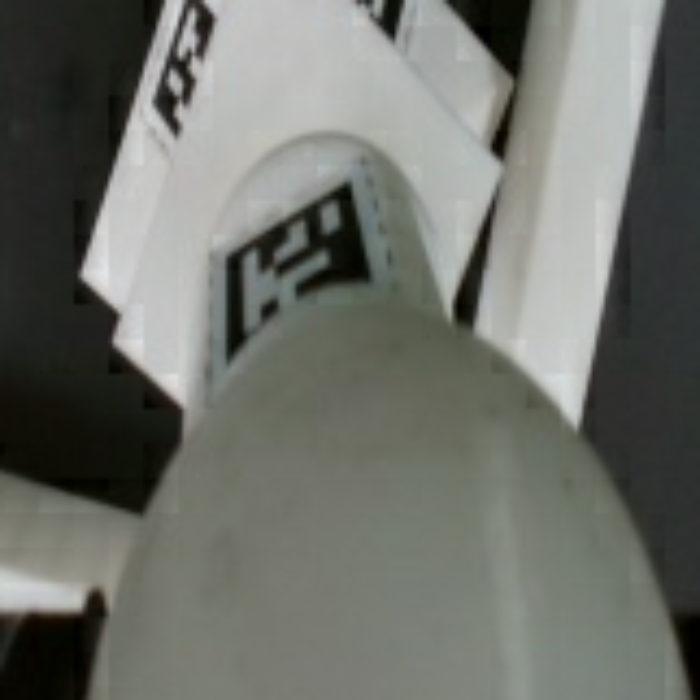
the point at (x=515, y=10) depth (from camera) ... 193 millimeters
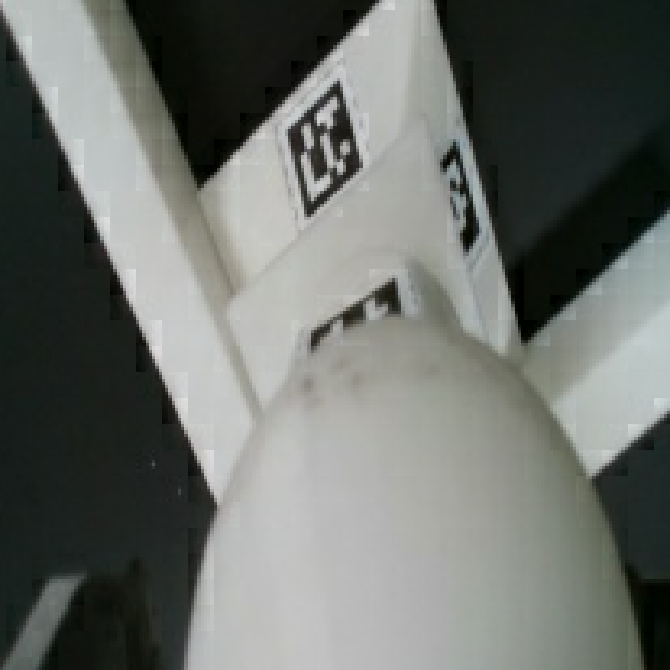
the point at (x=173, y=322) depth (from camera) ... 162 millimeters
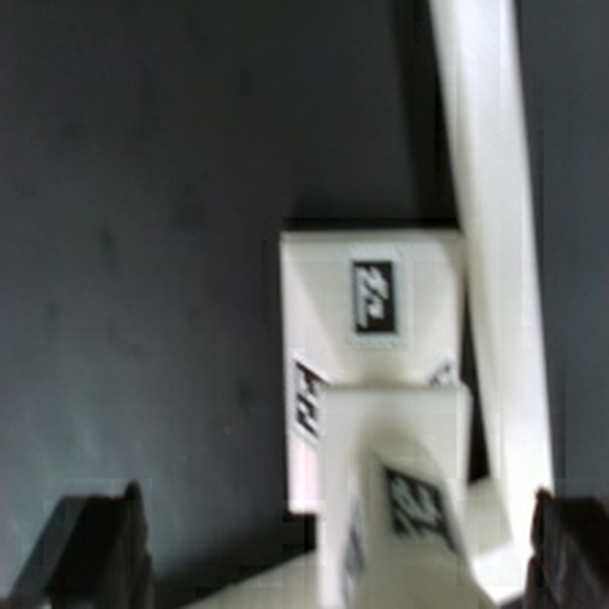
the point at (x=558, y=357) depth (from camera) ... 223 millimeters
